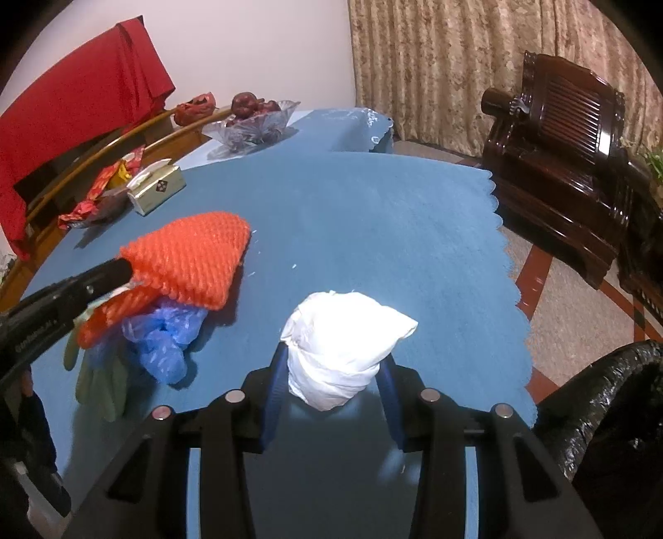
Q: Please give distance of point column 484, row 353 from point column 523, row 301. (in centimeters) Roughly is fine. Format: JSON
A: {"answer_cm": 82}
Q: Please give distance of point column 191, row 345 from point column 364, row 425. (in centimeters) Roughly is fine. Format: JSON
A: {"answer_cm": 15}
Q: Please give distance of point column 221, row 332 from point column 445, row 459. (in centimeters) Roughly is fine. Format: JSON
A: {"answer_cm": 19}
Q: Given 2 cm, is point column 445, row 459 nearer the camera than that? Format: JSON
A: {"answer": false}
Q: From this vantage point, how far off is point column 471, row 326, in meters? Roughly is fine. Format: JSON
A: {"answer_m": 0.17}
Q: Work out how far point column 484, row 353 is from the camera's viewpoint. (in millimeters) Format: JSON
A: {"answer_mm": 156}
